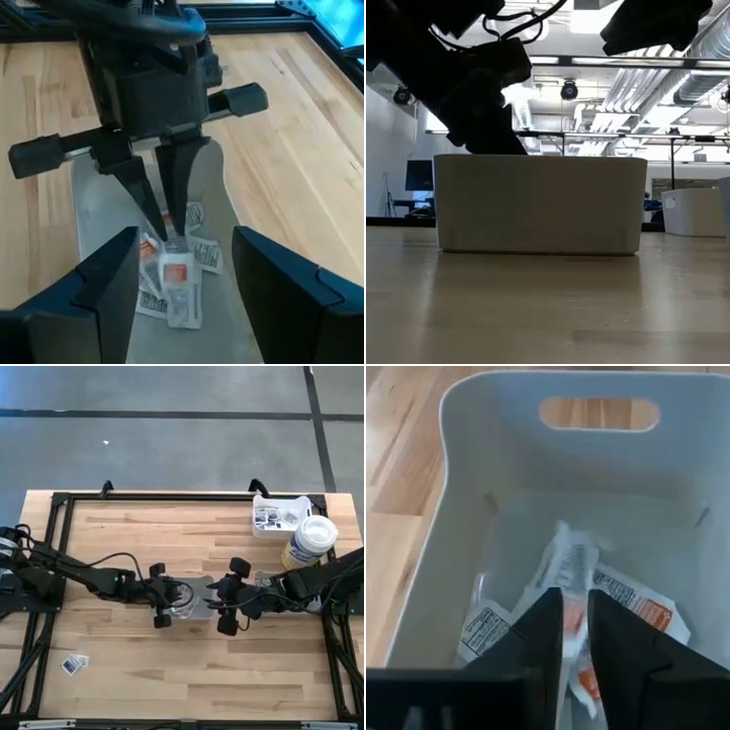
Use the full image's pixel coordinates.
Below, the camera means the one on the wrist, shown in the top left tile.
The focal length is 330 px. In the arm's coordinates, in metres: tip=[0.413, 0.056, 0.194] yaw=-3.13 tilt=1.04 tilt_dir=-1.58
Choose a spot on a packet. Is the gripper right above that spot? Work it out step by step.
Packet: pixel (175, 272)
Going straight down, the gripper lands at: (163, 359)
Gap right in the picture ≈ 0.011 m
Gap up in the picture ≈ 0.069 m
Picture right, in the arm's axes = (cos(yaw), sin(yaw)) = (cos(-3.13), sin(-3.13)) = (-1.000, -0.012)
Picture up, in the arm's axes = (-sin(yaw), cos(yaw)) = (0.012, -1.000)
Move = gap right × picture right + gap up × picture up = 0.011 × (-1.000, -0.012) + 0.069 × (0.012, -1.000) = (-0.010, -0.069) m
Goal = tip + move = (0.413, 0.056) + (-0.010, -0.069) = (0.403, -0.013) m
Length of the move = √((-0.010)² + (-0.069)²) = 0.070 m
Lined up (within 0.02 m)? 0.070 ≥ 0.02, so no
